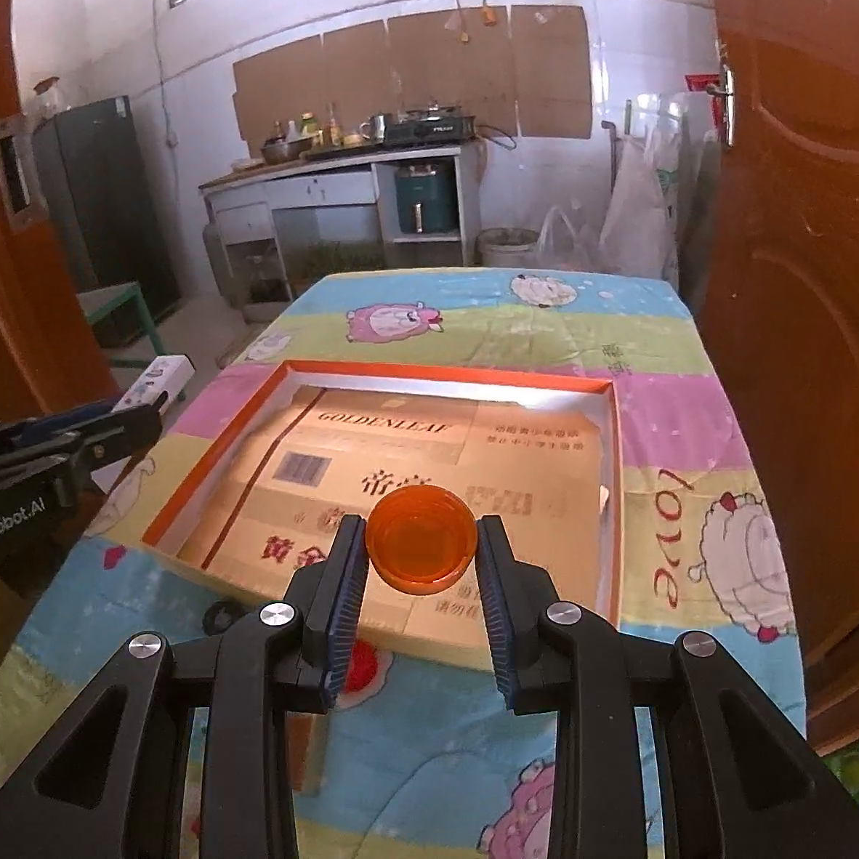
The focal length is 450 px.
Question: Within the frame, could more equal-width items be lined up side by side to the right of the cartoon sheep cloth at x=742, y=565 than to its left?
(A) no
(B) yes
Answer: A

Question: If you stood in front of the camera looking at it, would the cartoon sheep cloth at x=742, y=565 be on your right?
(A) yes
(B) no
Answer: B

